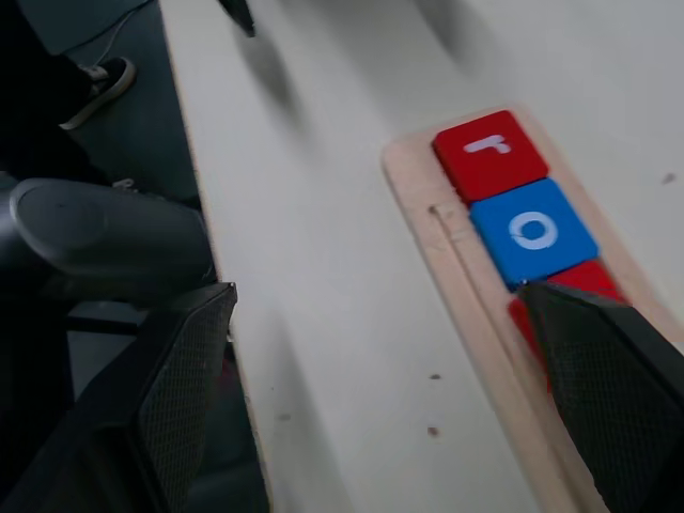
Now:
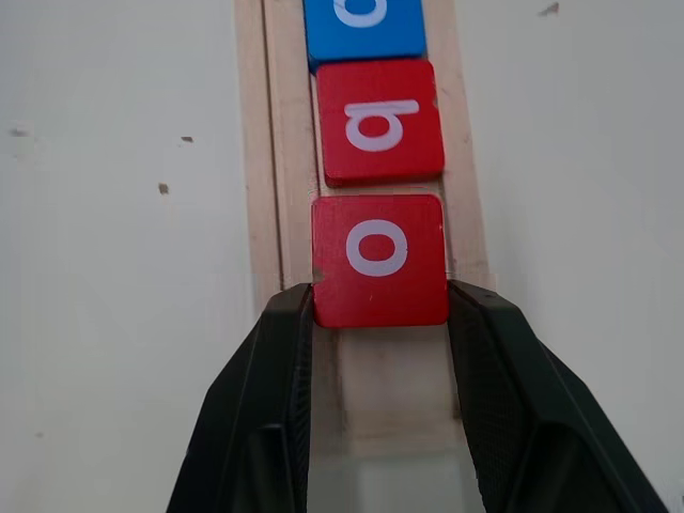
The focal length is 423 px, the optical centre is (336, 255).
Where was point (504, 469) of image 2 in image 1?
on the gripper
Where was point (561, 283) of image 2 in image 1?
out of view
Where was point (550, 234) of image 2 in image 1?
out of view
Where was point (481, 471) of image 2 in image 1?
on the gripper
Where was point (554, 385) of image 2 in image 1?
on the gripper
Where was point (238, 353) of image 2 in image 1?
on the gripper
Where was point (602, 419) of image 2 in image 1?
on the gripper
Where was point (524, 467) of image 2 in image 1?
on the gripper
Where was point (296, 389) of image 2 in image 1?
on the gripper
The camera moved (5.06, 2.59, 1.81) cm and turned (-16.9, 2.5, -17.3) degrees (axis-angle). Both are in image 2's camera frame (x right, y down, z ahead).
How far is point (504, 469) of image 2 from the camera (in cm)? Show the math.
Match in image 1: it moves with the camera, so can't triangulate
Depth ≈ 6.6 cm
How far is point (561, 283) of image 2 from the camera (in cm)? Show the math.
Match in image 1: out of view, so can't triangulate
Depth ≈ 12.1 cm
